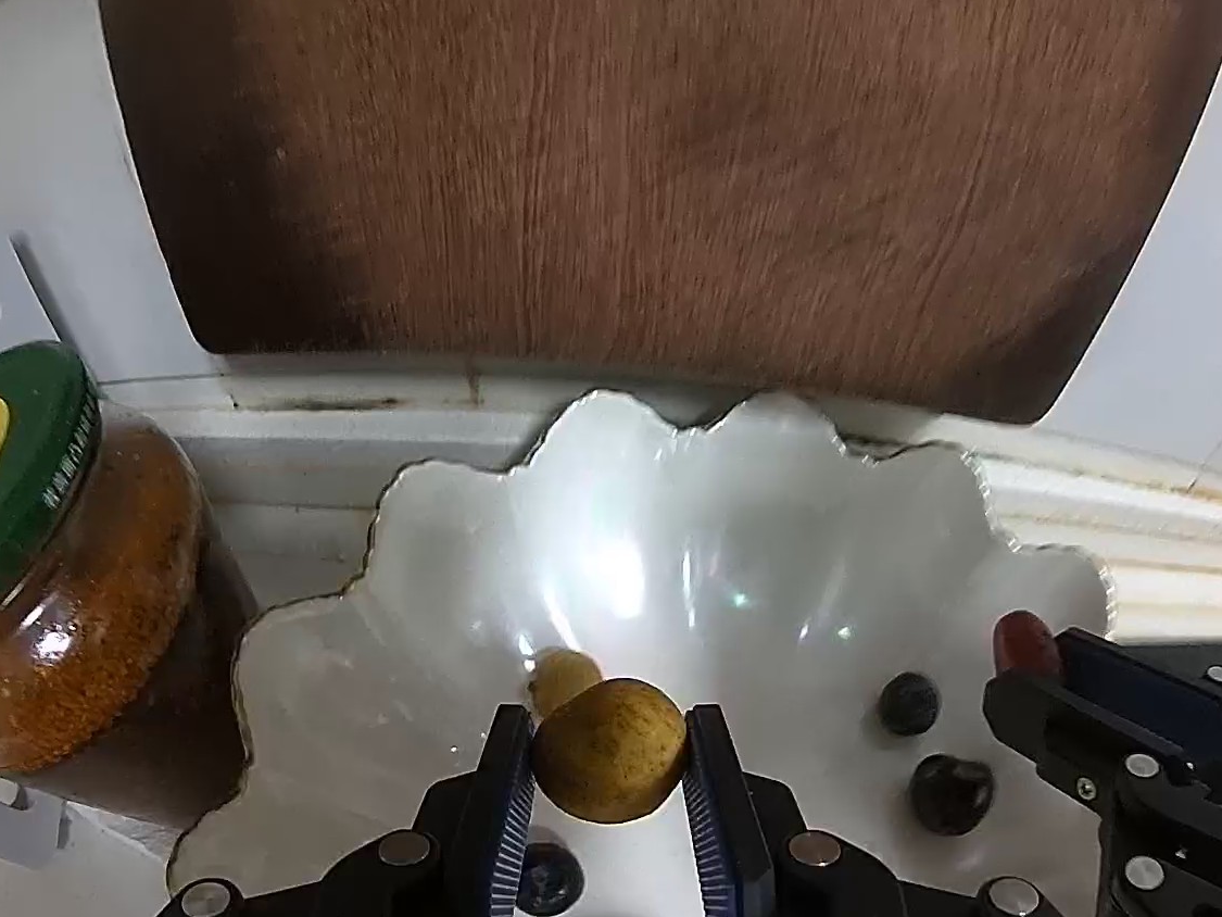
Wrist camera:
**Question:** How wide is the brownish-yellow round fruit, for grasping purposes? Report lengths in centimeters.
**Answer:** 2.7

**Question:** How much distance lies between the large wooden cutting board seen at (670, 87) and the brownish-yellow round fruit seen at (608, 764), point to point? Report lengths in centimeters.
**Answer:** 13.3

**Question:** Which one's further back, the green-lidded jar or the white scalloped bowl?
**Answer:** white scalloped bowl

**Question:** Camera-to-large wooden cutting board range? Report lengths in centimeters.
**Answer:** 11.5

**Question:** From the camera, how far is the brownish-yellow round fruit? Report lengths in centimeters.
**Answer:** 10.5

